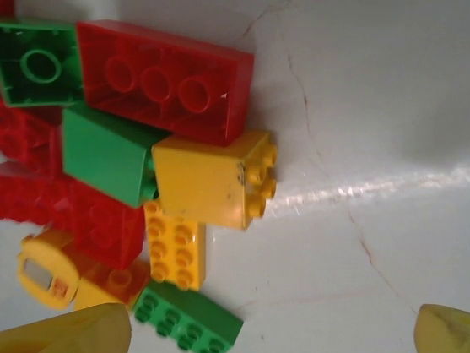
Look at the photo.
Which has less clearance from the photo's bottom edge, the orange-yellow brick at 177,240 or the green block at 203,328?
the green block
To shrink the gap between the green brick at 40,61 and the green block at 203,328, which way in the picture should the green brick at 40,61 be slid, left or right?
right
Suppose wrapping paper unrolled sideways across the frame reached the green brick at 40,61 first and the green block at 203,328 second. Which edge, right or left, did it start at?
left
